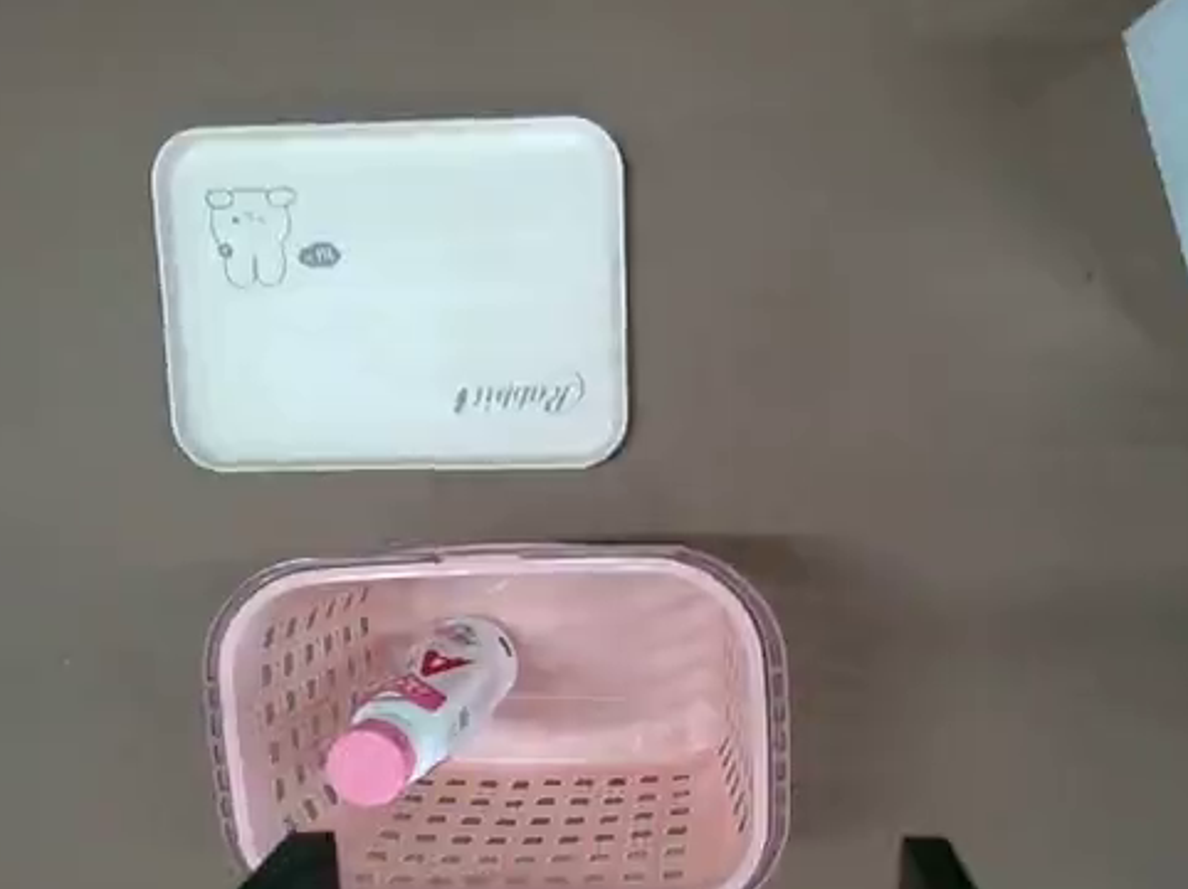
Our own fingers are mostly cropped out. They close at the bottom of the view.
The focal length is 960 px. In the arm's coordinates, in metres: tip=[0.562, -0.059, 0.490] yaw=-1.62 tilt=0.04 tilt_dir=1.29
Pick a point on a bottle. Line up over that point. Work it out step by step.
Bottle: at (460, 672)
Where the gripper would land: (693, 564)
Offset right in the image: about -0.138 m
Offset up in the image: about -0.073 m
Image right, in the arm's axes = (cos(yaw), sin(yaw)) = (cos(-1.62), sin(-1.62)) = (-0.049, -0.999)
Image up, in the arm's axes = (-sin(yaw), cos(yaw)) = (0.999, -0.049)
Move = offset right * image right + offset up * image up = -0.138 * (-0.049, -0.999) + (-0.073) * (0.999, -0.049) = (-0.066, 0.141) m
New position = tip + move = (0.562, -0.059) + (-0.066, 0.141) = (0.496, 0.082) m
Distance to move = sqrt((-0.066)^2 + 0.141^2) = 0.156 m
Already lined up (within 0.02 m)? 0.156 >= 0.02, so no
